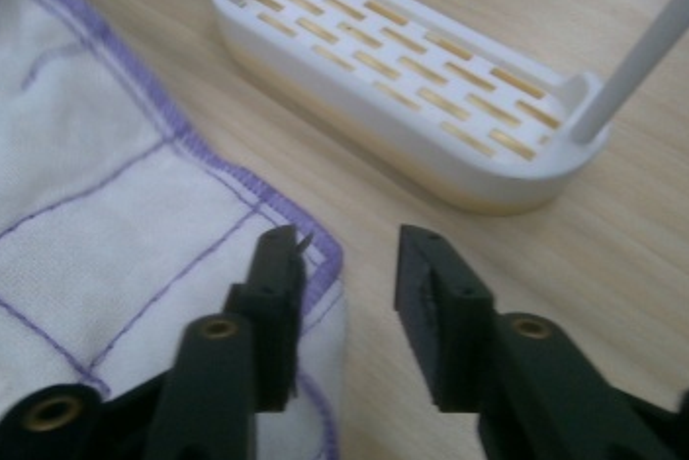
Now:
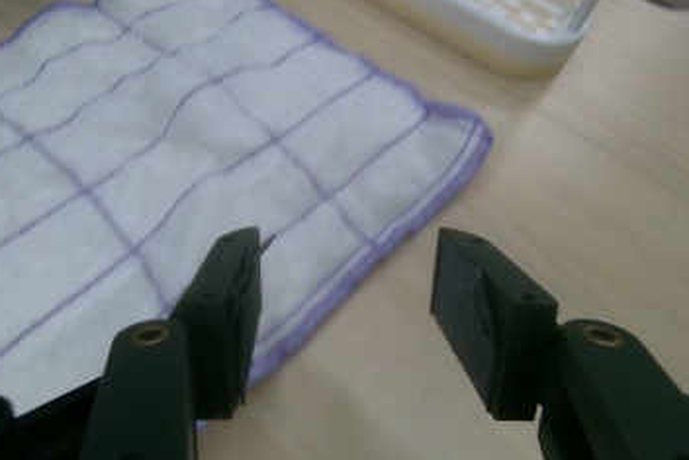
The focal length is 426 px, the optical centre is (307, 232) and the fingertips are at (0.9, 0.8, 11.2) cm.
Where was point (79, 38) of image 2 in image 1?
out of view
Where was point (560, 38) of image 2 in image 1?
[544, 172]
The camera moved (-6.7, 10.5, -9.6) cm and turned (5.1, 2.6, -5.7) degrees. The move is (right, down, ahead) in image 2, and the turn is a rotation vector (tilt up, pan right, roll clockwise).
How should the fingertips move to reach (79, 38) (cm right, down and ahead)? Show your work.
Match in image 1: out of view, so can't triangulate
Estimated depth ≈ 25.6 cm
Right of the camera ≈ -13.8 cm
Down from the camera ≈ -11.8 cm
Offset = (right, down, depth) − fingertips = (-13.8, -11.8, 25.6) − (0.9, 0.8, 11.2) = (-14.7, -12.6, 14.4) cm
Would the fingertips close on that exact spot? no
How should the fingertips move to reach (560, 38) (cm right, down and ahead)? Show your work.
Match in image 1: (544, 172)
Lens distortion: small
Corrected for the turn = (544, 172) rotated by (-5.1, -2.6, 5.7) degrees = (521, 233)
Parallax in y = 233 − 38 = 195 px
Pixels from centre = 233 − 232 = 1 px
Depth = (focal length × move down − pixels from centre × move ahead) ÷ parallax = (426 × 10.5 − 1 × (-9.6)) ÷ 195 = (4473 − (-9.6)) ÷ 195 = 4482.6 ÷ 195 = 23.0 cm
Right of the camera ≈ 13.8 cm
Down from the camera ≈ -10.6 cm
Offset = (right, down, depth) − fingertips = (13.8, -10.6, 23.0) − (0.9, 0.8, 11.2) = (12.9, -11.4, 11.8) cm
Would the fingertips close on that exact spot? no
